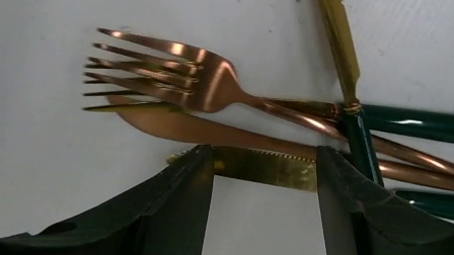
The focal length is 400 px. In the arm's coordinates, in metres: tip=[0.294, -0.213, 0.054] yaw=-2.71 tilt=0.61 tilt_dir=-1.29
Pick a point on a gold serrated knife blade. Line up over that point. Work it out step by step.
Gold serrated knife blade: at (254, 166)
Where the gripper would land: (256, 122)
Error right in the picture: about -0.002 m
Error up in the picture: about -0.022 m
Picture right, in the arm's axes = (cos(yaw), sin(yaw)) = (cos(-2.71), sin(-2.71)) = (-0.908, -0.418)
Picture up, in the arm's axes = (-sin(yaw), cos(yaw)) = (0.418, -0.908)
Move = error right * picture right + error up * picture up = -0.002 * (-0.908, -0.418) + (-0.022) * (0.418, -0.908) = (-0.007, 0.021) m
Goal = tip + move = (0.294, -0.213) + (-0.007, 0.021) = (0.287, -0.192) m
Length of the move = sqrt((-0.007)^2 + 0.021^2) = 0.022 m
Already lined up (within 0.02 m)? 0.022 >= 0.02, so no
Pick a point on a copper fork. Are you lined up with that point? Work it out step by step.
Copper fork: at (168, 70)
Where the gripper would land: (256, 122)
Error right in the picture: about -0.038 m
Error up in the picture: about 0.027 m
Picture right, in the arm's axes = (cos(yaw), sin(yaw)) = (cos(-2.71), sin(-2.71)) = (-0.908, -0.418)
Picture up, in the arm's axes = (-sin(yaw), cos(yaw)) = (0.418, -0.908)
Move = error right * picture right + error up * picture up = -0.038 * (-0.908, -0.418) + 0.027 * (0.418, -0.908) = (0.046, -0.009) m
Goal = tip + move = (0.294, -0.213) + (0.046, -0.009) = (0.340, -0.222) m
Length of the move = sqrt(0.046^2 + (-0.009)^2) = 0.047 m
Lined up (within 0.02 m)? 0.047 >= 0.02, so no
